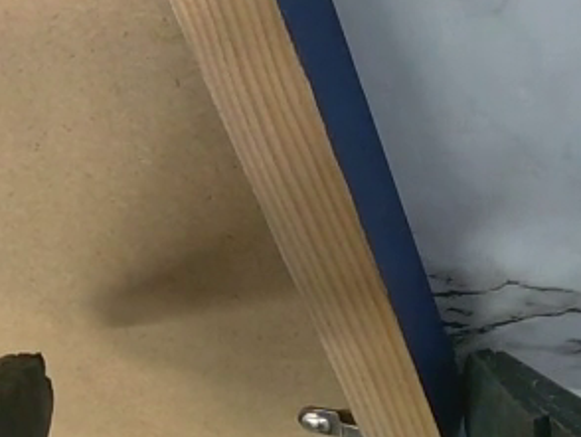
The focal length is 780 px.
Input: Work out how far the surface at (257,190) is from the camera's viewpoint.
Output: It's 12.4 cm away.
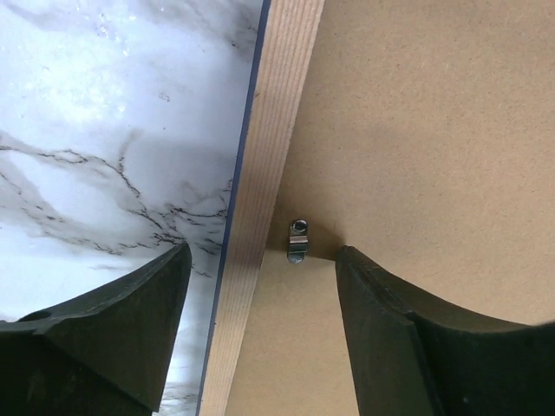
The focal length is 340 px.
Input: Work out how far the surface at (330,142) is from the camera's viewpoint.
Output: It's 12.9 cm away.
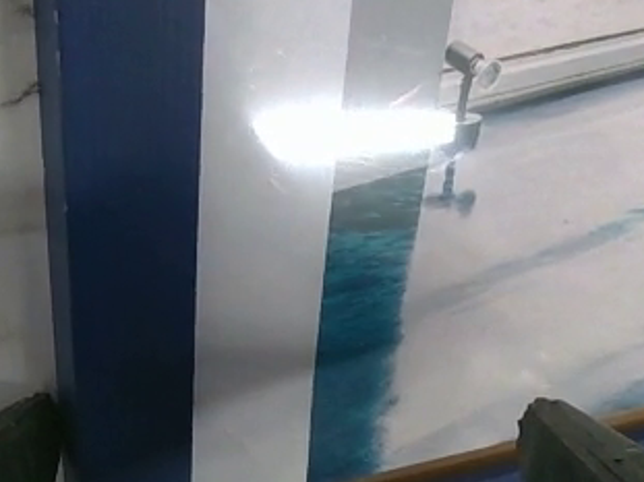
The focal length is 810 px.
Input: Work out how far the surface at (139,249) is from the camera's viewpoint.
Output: It's 13.4 cm away.
